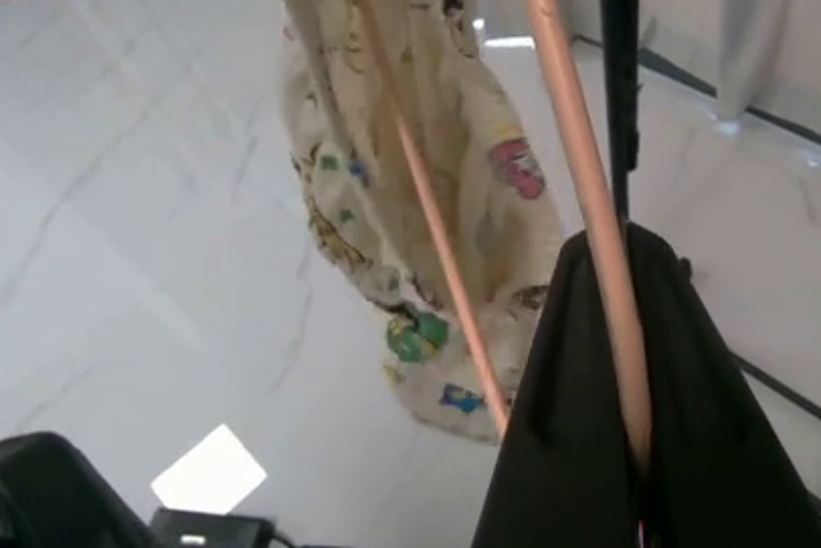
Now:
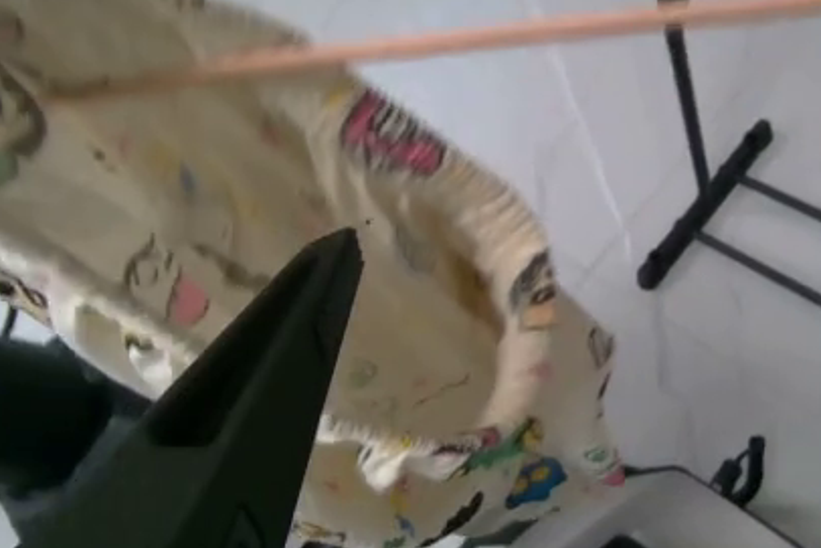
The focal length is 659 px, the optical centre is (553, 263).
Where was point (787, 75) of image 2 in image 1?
[707, 218]
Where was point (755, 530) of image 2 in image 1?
out of view
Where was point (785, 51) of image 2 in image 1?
[707, 196]
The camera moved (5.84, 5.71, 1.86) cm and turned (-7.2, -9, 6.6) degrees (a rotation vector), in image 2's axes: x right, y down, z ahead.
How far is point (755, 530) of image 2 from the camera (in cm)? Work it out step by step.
Match in image 1: out of view, so can't triangulate
Depth by eye ≈ 73.3 cm
